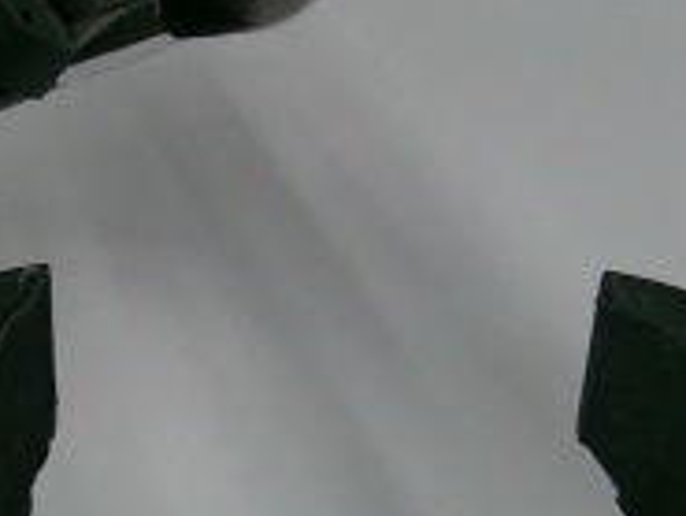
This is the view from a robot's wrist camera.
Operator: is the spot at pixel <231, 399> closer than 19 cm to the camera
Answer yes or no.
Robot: No.
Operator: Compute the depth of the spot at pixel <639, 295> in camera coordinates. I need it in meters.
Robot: It's 0.096 m away.
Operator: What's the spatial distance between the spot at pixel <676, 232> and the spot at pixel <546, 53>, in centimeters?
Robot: My estimate is 11.5 cm.
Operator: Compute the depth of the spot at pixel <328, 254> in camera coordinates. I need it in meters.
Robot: Roughly 0.311 m.
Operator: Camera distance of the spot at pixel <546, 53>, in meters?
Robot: The spot at pixel <546, 53> sits about 0.386 m away.
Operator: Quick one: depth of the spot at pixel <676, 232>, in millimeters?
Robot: It's about 313 mm away.
